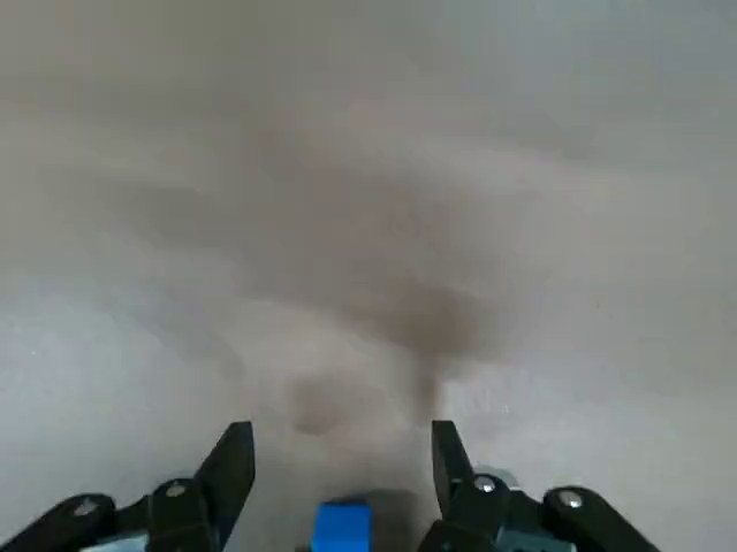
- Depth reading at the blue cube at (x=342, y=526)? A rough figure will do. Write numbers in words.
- fifteen centimetres
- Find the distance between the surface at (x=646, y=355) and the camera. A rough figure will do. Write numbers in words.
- fifteen centimetres
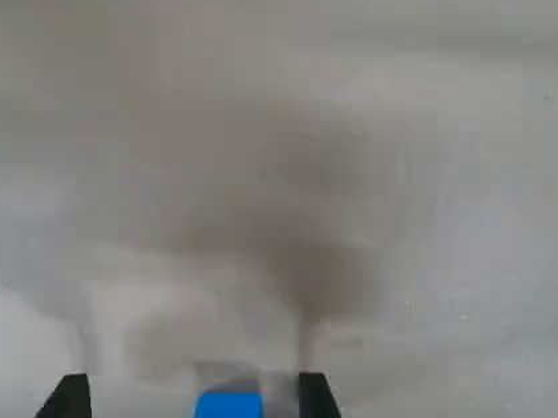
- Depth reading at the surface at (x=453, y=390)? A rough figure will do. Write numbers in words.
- sixteen centimetres
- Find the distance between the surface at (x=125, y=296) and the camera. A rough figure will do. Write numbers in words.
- fifteen centimetres
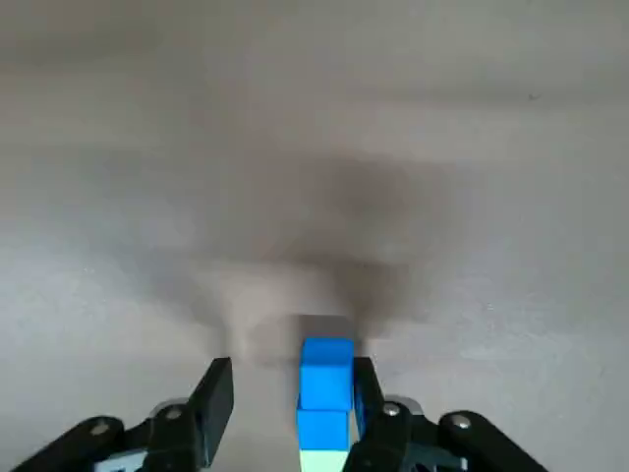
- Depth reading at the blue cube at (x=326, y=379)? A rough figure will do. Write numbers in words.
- fourteen centimetres
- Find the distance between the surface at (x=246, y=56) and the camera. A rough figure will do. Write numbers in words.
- thirteen centimetres
